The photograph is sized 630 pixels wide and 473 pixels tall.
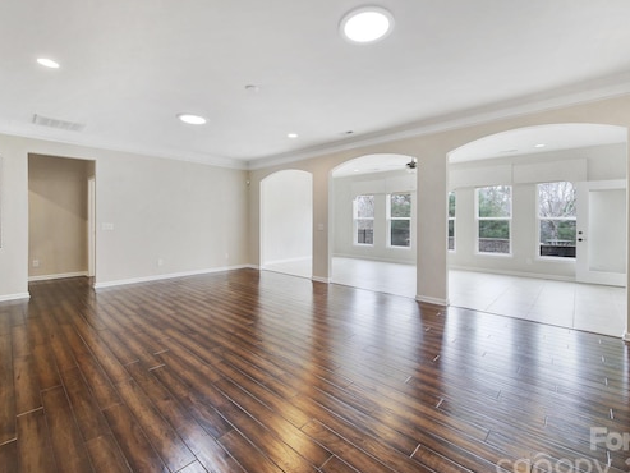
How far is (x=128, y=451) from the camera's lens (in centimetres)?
164

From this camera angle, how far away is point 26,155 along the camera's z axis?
4.77 meters

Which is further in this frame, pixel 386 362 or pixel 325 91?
pixel 325 91

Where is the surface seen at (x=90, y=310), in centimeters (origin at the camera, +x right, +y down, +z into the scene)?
(-310, 101, 418)

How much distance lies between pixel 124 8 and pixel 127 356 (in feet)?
9.17

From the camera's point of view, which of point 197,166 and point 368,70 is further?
point 197,166

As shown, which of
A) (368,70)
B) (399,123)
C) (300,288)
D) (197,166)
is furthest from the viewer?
(197,166)

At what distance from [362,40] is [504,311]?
12.7ft

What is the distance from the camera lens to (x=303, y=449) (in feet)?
5.51

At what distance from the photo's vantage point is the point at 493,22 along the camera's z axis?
222 cm

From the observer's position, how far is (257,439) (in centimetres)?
176

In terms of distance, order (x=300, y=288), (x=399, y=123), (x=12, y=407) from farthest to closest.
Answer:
(x=300, y=288)
(x=399, y=123)
(x=12, y=407)

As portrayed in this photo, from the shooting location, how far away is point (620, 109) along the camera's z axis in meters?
3.15

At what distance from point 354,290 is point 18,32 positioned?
503 centimetres

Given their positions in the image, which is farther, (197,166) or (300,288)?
(197,166)

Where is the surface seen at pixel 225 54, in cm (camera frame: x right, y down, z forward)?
(-79, -162, 265)

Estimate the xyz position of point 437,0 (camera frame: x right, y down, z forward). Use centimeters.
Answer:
(82, -157, 198)

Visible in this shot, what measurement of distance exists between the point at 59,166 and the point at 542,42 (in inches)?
323

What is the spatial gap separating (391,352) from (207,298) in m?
3.09

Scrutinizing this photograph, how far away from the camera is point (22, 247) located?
480cm

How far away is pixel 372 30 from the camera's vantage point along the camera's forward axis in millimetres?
2294

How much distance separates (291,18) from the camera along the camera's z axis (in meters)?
2.17

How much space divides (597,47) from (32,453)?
4884mm
